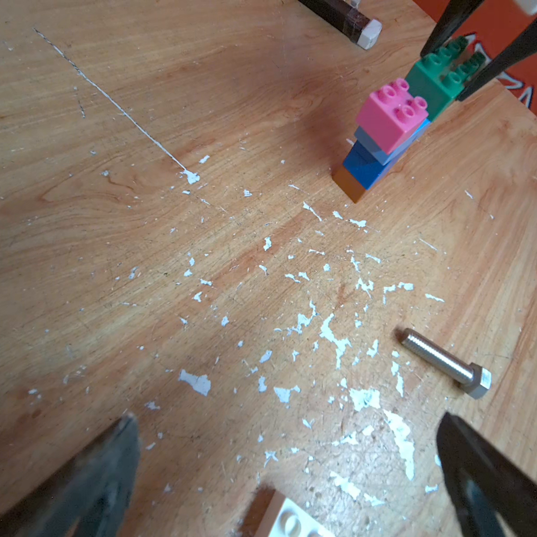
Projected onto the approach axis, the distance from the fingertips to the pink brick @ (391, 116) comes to 15.6 cm.
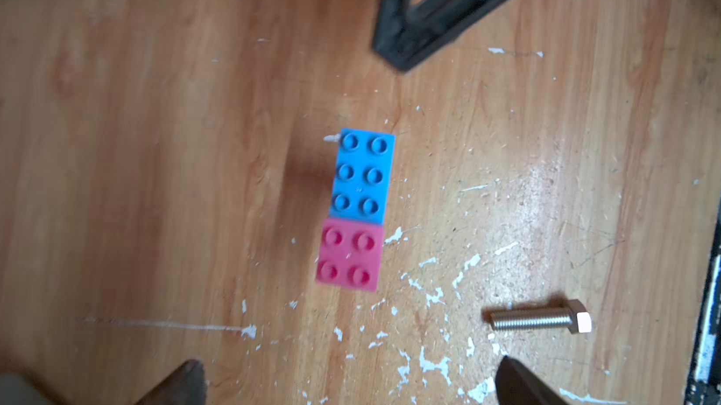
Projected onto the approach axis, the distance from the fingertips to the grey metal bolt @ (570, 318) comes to 9.7 cm.
